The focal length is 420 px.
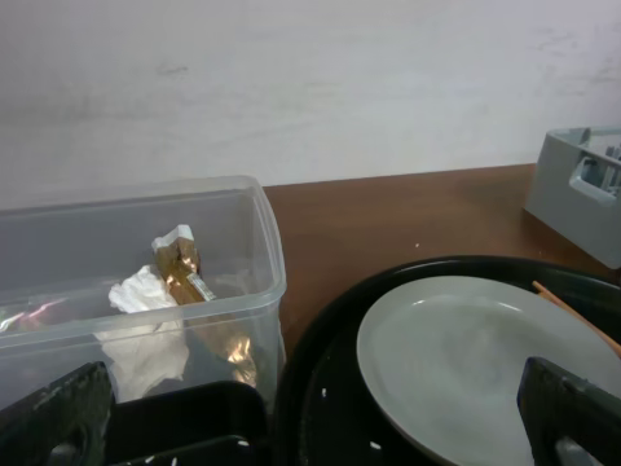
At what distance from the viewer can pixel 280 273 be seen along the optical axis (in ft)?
0.845

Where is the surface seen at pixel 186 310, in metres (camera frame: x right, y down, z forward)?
(-0.067, 0.042, 0.229)

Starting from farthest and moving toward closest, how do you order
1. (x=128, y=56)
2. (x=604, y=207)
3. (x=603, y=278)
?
(x=128, y=56)
(x=604, y=207)
(x=603, y=278)

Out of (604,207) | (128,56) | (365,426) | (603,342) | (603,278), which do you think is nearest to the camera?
(365,426)

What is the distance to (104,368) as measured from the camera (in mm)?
93

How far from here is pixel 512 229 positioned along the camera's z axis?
513mm

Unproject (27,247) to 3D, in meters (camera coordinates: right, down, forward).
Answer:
(-0.249, 0.013, 0.373)

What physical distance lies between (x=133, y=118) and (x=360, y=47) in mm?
316

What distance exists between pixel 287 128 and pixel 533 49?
1.261 feet

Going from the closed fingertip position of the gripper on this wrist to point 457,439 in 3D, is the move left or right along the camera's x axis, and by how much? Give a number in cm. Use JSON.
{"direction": "right", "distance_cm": 9.3}

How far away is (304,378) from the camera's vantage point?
0.304 meters

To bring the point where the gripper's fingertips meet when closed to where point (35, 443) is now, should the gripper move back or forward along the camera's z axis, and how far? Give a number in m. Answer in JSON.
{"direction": "back", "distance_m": 0.024}

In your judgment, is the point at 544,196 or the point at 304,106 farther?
the point at 304,106

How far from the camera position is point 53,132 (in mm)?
545

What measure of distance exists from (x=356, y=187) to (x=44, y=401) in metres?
0.577

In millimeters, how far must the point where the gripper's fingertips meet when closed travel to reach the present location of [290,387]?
206

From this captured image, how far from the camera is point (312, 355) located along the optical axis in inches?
12.64

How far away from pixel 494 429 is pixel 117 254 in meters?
0.342

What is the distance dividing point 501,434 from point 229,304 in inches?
7.64

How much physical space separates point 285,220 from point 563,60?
49.5 centimetres

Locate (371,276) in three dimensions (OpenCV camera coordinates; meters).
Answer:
(0.058, 0.041, 0.394)

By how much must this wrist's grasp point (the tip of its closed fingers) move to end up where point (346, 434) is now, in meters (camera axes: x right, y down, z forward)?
(0.022, 0.097, 0.176)

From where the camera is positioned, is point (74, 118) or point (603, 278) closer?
point (603, 278)

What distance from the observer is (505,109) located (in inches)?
25.59

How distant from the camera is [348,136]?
62.3 centimetres

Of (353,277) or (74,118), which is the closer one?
(353,277)

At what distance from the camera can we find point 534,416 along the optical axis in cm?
8.8
